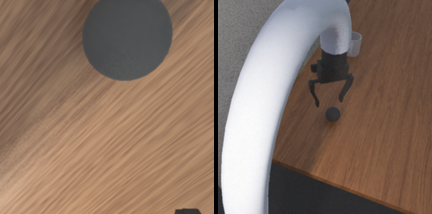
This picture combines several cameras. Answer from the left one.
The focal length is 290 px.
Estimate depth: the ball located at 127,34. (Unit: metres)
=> It's roughly 0.165 metres from the lens.
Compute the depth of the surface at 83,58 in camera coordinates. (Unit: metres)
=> Maybe 0.224 metres.
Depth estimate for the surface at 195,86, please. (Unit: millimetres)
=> The depth is 245 millimetres.
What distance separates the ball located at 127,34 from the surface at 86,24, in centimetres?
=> Close to 2.9 centimetres.
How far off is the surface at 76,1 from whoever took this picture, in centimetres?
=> I'd say 20.7 centimetres.
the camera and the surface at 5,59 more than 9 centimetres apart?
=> Yes.
